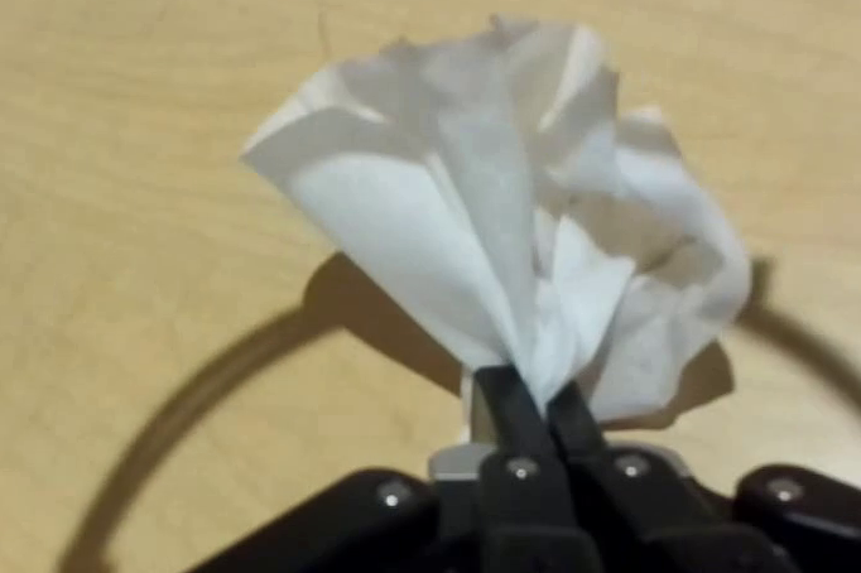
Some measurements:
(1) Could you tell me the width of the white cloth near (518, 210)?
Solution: I'd put it at 5.1 cm.
